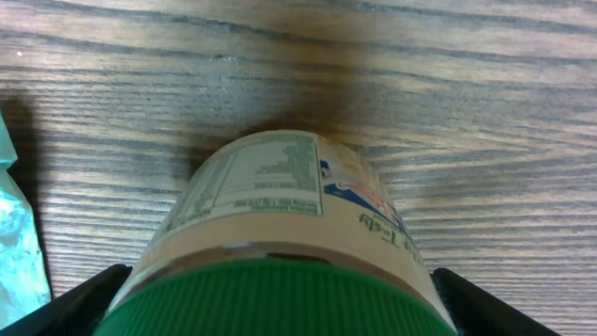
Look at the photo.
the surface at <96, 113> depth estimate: 10.2 centimetres
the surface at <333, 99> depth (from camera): 10.1 centimetres
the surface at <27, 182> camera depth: 11.1 centimetres
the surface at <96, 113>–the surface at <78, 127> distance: 0.8 centimetres
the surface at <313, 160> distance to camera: 8.6 centimetres
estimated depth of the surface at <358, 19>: 9.2 centimetres
